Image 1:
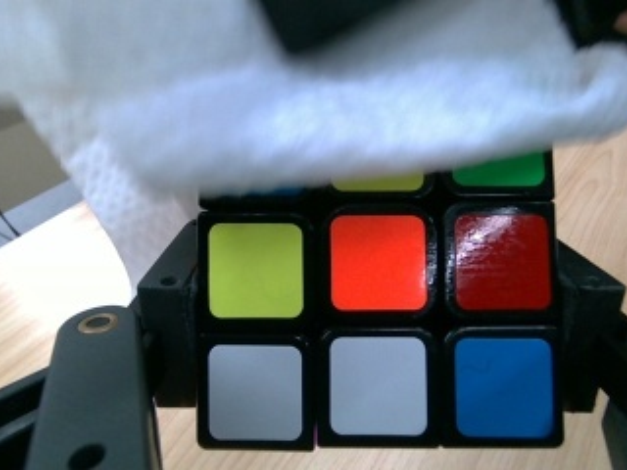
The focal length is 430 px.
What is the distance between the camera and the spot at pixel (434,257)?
around 7.5 centimeters
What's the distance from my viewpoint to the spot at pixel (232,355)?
around 7.5 centimeters
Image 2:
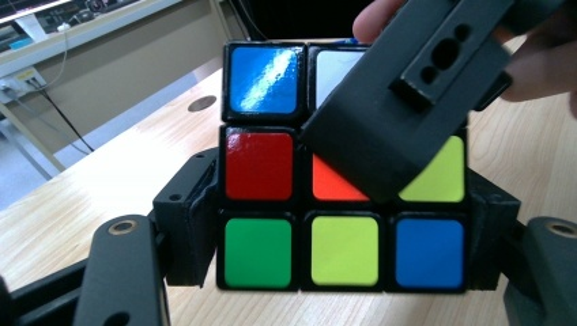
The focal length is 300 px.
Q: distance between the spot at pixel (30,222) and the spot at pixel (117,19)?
around 133.8 centimeters
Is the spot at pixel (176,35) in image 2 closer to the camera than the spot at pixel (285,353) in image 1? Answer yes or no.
no
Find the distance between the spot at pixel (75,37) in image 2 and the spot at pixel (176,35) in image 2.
around 47.5 centimeters
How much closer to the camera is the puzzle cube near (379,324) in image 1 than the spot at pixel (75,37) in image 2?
118.9 centimeters
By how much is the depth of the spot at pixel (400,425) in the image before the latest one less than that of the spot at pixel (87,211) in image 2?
25.7 centimeters
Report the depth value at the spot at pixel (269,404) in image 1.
around 7.3 centimeters
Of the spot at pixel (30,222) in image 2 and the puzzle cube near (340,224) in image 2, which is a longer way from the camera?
the spot at pixel (30,222) in image 2
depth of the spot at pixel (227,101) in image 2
around 7.1 centimeters
